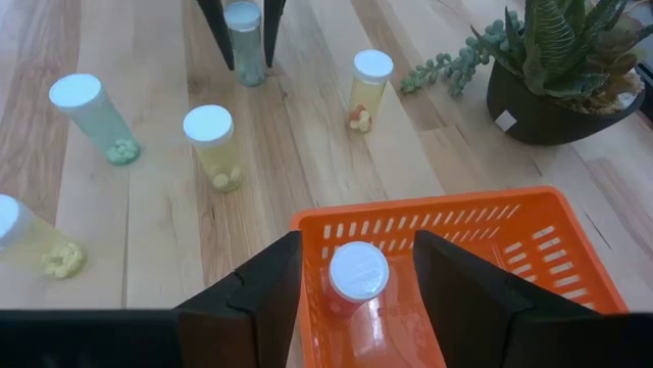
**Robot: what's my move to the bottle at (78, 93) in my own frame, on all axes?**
15.2 centimeters to the left, then 3.9 centimeters up, then 9.6 centimeters forward

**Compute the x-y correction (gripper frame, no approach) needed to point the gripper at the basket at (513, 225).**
10.5 centimeters to the right, then 4.0 centimeters down

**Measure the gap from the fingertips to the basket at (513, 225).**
14.3 centimeters

